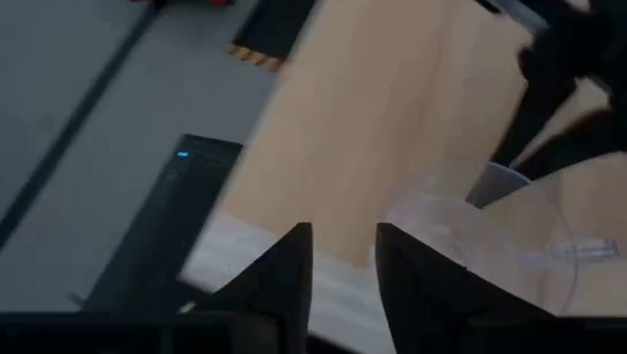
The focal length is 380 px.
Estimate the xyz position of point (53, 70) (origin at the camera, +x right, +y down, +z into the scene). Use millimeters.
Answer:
(-1049, -431, 1513)

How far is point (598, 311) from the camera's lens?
13.10 inches

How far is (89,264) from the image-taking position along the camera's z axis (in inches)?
46.82

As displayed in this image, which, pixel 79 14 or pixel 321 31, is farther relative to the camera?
pixel 79 14

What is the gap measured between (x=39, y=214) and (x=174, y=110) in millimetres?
571

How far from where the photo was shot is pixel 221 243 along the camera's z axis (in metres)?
0.23

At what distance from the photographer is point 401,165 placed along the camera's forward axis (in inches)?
9.42

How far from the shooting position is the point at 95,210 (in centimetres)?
126.4

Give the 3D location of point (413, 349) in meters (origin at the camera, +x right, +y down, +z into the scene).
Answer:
(0.021, 0.037, 0.079)

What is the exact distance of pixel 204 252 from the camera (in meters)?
0.23

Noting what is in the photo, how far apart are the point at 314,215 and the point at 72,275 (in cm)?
124.5

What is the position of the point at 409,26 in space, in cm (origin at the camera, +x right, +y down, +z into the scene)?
(7.1, -11.0, 27.4)

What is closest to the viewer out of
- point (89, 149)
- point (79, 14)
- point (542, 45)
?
point (542, 45)

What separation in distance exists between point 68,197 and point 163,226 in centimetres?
77.6

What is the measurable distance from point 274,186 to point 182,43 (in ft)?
4.89

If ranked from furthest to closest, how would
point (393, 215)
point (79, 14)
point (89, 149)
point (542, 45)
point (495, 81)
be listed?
point (79, 14) → point (89, 149) → point (495, 81) → point (393, 215) → point (542, 45)

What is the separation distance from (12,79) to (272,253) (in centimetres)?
190.4

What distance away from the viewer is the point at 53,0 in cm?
164.4

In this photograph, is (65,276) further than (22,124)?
No

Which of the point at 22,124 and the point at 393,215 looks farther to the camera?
the point at 22,124

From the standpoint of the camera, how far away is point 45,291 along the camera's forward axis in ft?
3.81

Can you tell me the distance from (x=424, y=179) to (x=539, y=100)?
0.08 m

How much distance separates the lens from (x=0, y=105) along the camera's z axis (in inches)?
57.49
